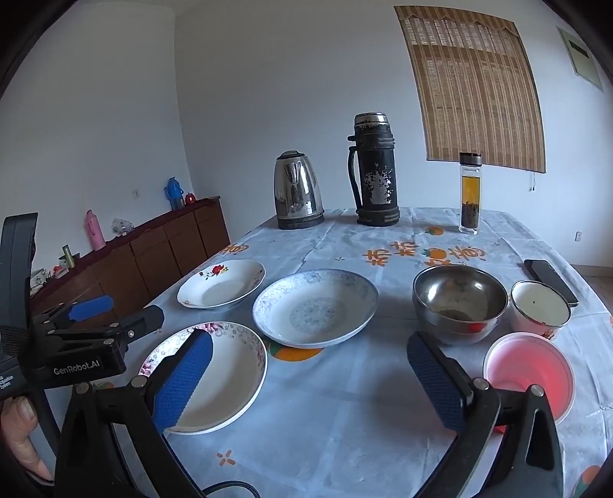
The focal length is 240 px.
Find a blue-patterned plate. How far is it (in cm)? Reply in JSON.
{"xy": [313, 308], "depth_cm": 35.1}
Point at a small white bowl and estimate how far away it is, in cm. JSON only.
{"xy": [222, 284], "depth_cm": 46.4}
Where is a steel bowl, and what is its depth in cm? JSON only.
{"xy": [460, 303], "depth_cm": 26.0}
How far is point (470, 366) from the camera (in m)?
0.20
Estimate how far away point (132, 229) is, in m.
1.80
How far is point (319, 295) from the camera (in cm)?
37.7
